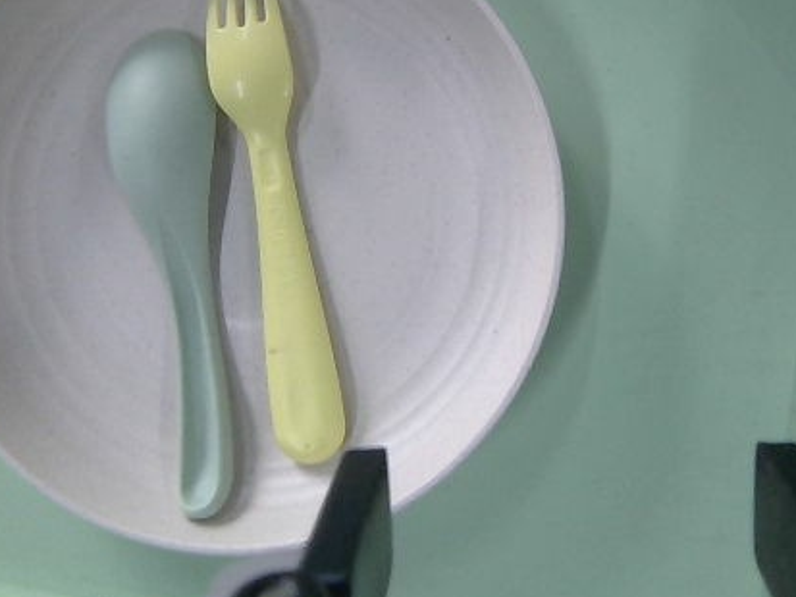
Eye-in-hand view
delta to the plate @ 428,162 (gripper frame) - 1.4 inches to the left / 1.9 inches up / 4.3 inches forward
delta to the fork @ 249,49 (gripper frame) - 3.3 inches to the left / 3.2 inches up / 3.9 inches forward
